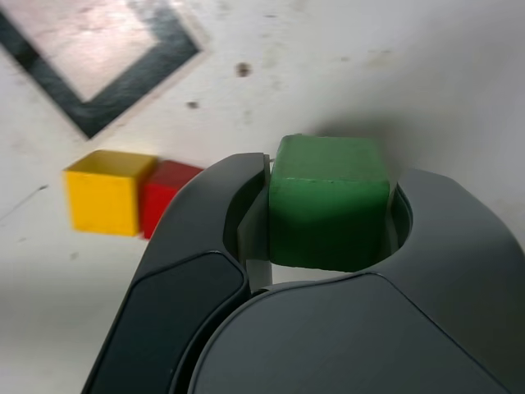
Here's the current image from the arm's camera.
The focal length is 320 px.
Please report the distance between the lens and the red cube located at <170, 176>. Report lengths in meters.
0.202 m
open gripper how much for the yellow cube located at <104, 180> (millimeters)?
43 mm
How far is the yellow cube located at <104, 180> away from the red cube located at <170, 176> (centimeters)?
3.8 cm
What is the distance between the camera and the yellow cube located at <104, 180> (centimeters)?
18.6 cm
